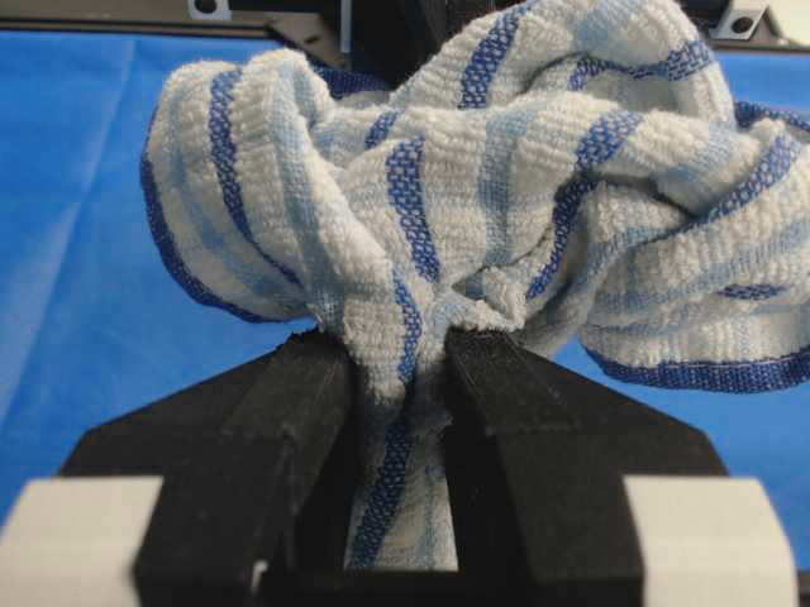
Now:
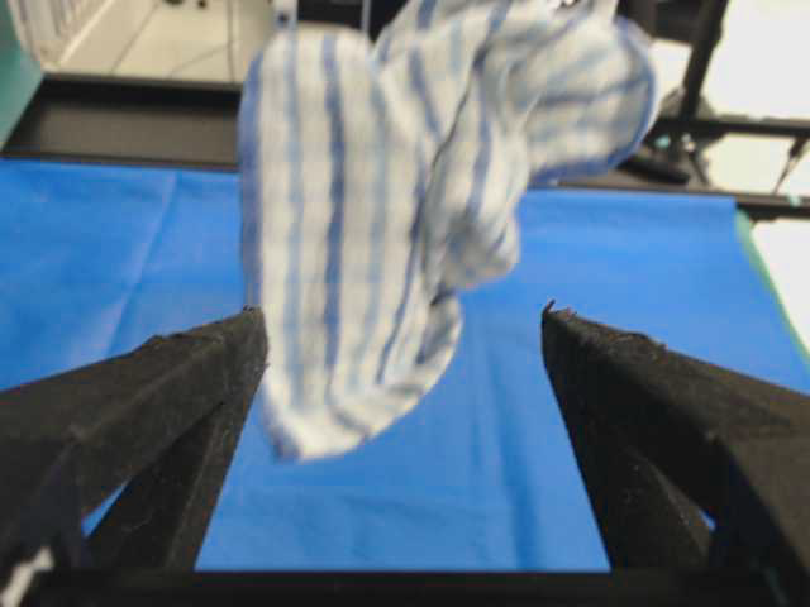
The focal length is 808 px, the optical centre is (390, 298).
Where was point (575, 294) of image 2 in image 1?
hidden
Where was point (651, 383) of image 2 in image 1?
on the gripper
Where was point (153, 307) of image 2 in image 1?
[111, 220]
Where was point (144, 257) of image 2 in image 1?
[98, 152]
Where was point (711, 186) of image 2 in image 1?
[789, 34]
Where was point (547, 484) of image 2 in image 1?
hidden
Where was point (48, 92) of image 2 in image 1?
out of view
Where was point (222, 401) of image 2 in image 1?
on the gripper
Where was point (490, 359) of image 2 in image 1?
hidden
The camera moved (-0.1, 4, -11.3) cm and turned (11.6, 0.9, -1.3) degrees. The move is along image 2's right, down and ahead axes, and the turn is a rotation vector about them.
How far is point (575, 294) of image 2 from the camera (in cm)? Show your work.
Match in image 1: hidden, so can't triangulate
Estimated depth ≈ 63.7 cm
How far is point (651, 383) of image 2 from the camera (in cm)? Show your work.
Match in image 1: it moves with the camera, so can't triangulate
Estimated depth ≈ 11.2 cm
